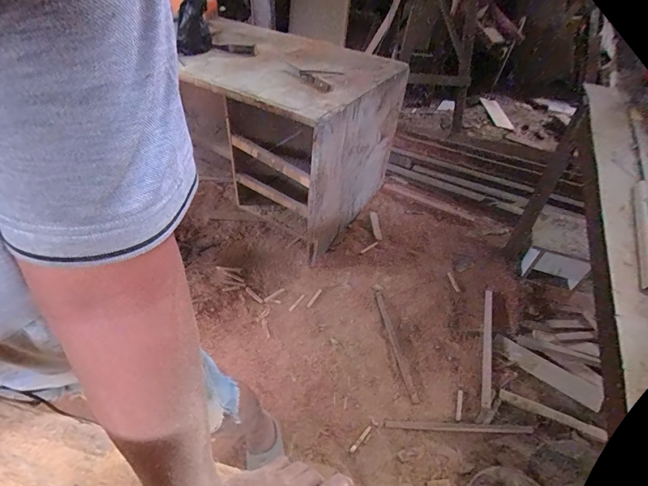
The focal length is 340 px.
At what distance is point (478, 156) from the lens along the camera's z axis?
241.0 cm

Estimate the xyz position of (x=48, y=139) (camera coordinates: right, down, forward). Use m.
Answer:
(-0.125, -0.047, 0.154)

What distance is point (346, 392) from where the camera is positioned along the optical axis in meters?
1.209

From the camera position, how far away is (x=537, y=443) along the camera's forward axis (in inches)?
43.75

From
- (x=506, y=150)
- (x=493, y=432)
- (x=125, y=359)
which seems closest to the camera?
(x=125, y=359)

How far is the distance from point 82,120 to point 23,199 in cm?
5.2

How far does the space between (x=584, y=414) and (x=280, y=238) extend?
1.444 meters

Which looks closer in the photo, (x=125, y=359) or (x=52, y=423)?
(x=125, y=359)

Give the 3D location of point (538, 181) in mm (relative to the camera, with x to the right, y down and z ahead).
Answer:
(1325, -380, 2091)

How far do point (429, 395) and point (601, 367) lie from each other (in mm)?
687

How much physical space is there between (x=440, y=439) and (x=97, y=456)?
1.050 meters

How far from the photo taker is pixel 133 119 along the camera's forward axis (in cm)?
17.1

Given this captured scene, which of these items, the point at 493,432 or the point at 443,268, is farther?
the point at 443,268

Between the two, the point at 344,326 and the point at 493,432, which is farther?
the point at 344,326

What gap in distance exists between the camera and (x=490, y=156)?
7.903ft

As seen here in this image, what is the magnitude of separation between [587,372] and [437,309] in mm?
580

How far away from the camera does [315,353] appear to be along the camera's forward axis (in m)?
1.304

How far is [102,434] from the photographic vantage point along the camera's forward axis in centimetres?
41.7

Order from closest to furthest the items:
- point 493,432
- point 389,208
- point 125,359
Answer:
point 125,359 < point 493,432 < point 389,208

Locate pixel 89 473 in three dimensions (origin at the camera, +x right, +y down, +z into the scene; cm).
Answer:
(-27.1, 26.6, 39.1)

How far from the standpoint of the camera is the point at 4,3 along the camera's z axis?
0.405ft

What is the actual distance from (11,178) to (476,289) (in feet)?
5.538

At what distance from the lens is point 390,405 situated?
1.196 meters
